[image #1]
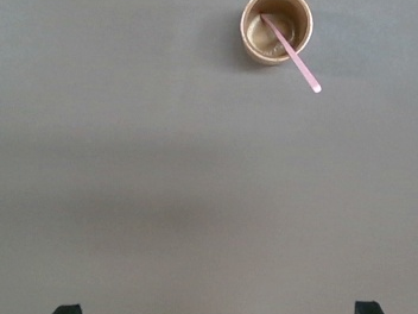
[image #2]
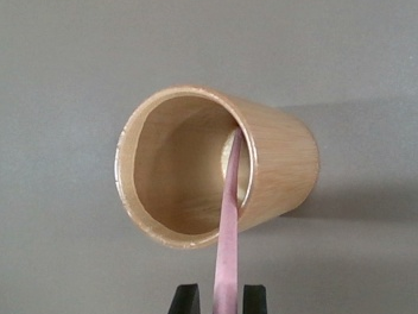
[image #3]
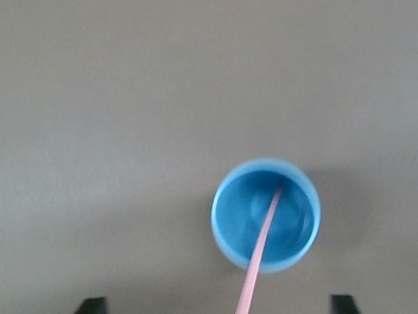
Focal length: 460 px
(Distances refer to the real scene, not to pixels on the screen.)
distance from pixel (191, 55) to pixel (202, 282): 22.4 centimetres
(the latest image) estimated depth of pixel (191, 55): 46.5 centimetres
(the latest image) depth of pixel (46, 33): 49.8 centimetres
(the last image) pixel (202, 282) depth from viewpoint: 44.8 centimetres
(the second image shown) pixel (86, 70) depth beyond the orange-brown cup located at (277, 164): 17.9 centimetres
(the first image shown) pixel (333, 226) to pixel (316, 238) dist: 3.1 centimetres
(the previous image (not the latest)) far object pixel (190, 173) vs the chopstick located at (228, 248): pixel (190, 173)
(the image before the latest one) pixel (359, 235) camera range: 32.0 centimetres
